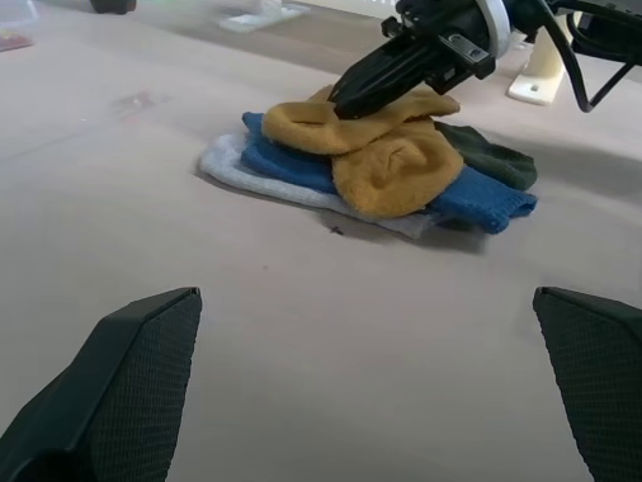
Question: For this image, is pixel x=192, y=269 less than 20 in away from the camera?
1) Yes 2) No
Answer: 1)

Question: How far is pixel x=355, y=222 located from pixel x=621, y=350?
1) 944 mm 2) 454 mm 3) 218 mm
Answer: 3)

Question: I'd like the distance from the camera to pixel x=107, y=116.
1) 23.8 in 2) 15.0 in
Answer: 2)

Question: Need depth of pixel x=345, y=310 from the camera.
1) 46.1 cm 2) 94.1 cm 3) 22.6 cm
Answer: 3)

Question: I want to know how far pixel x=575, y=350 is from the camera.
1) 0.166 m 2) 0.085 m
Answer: 2)

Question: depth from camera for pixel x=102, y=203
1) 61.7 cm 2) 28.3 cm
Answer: 2)

